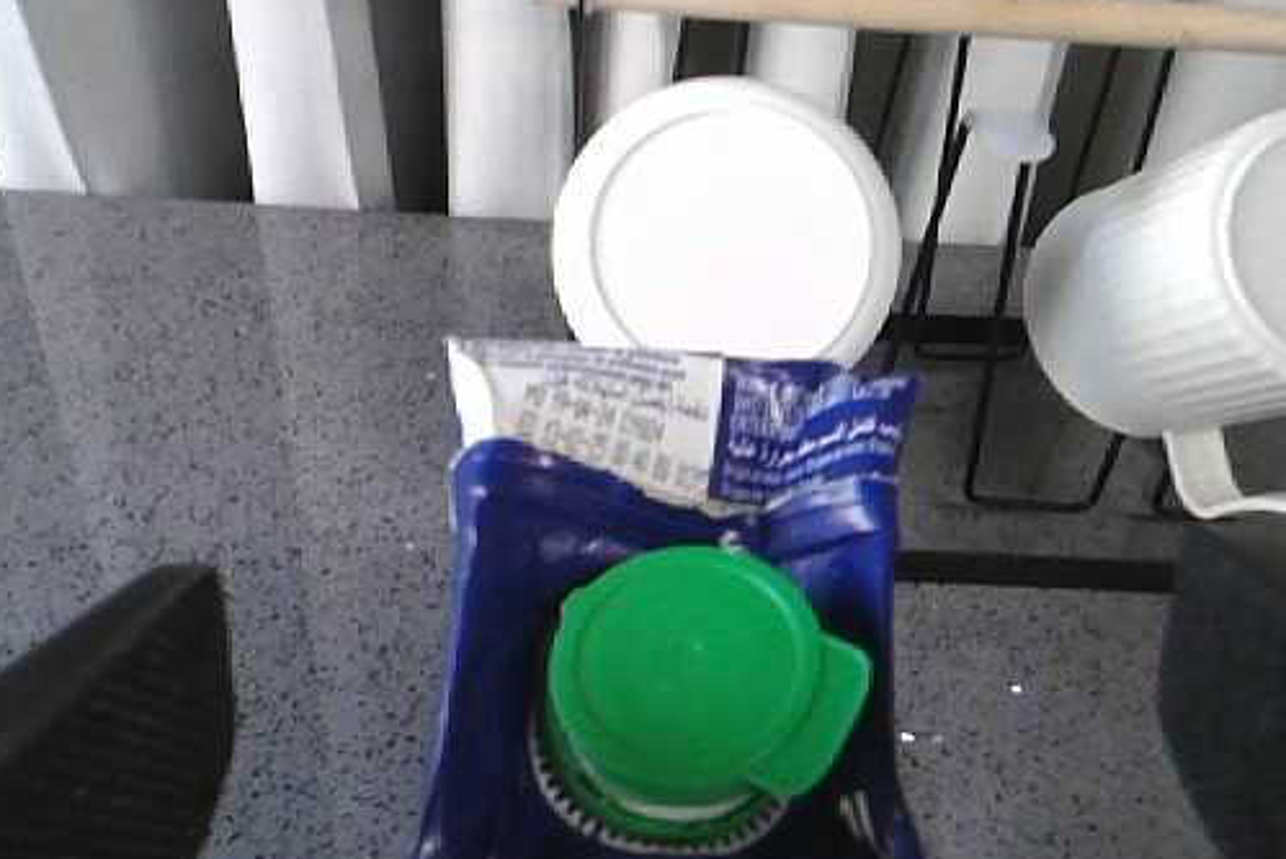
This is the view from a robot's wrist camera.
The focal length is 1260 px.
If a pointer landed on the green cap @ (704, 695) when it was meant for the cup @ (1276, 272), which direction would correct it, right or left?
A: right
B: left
A
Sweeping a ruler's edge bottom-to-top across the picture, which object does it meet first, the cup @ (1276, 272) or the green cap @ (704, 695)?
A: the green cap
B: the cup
A
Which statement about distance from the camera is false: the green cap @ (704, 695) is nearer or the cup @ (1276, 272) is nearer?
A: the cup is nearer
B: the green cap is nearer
A
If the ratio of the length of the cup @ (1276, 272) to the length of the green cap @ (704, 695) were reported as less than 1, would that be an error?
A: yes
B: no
A
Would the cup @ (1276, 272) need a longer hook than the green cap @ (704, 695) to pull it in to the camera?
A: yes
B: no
A
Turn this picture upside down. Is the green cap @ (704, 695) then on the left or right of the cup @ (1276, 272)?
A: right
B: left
A
